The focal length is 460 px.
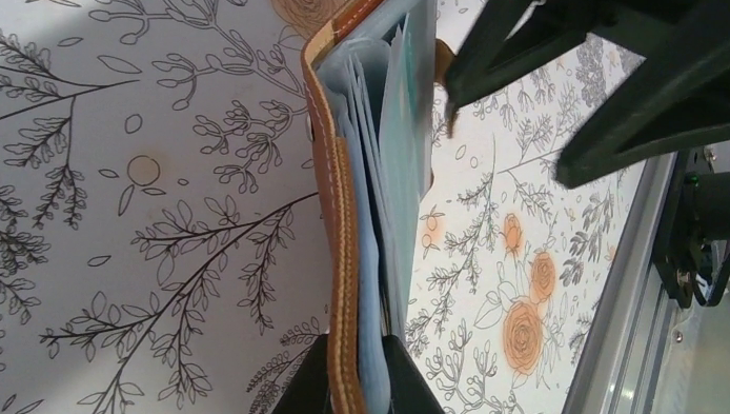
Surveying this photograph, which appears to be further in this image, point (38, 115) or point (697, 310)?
point (697, 310)

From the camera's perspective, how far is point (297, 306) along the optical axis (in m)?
0.160

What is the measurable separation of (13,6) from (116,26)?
0.024 metres

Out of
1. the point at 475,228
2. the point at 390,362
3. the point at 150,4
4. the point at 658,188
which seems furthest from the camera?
the point at 658,188

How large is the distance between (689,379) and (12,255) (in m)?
0.498

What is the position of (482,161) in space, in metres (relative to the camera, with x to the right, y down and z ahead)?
(0.062, -0.024, 0.242)

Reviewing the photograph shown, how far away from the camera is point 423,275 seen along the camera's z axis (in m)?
0.204

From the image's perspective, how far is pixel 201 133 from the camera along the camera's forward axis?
0.467ft

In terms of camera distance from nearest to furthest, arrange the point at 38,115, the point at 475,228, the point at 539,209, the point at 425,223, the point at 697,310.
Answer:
1. the point at 38,115
2. the point at 425,223
3. the point at 475,228
4. the point at 539,209
5. the point at 697,310

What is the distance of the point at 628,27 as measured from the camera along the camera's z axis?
16.9 centimetres

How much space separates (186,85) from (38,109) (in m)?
0.041

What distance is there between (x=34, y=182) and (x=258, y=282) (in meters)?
0.070

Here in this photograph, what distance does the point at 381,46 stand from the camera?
0.374 ft

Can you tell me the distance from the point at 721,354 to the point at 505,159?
1.322ft

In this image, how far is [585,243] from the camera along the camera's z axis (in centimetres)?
31.2

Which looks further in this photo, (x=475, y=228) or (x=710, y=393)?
(x=710, y=393)

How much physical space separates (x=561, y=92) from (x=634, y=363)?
20.6cm

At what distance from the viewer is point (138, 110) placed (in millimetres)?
130

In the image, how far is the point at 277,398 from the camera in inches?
5.96

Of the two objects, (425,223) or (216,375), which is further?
(425,223)

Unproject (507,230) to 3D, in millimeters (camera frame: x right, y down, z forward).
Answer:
(78, 13, 252)

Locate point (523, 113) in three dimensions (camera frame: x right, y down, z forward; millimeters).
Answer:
(95, -57, 276)

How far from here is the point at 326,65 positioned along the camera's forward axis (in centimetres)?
10.0
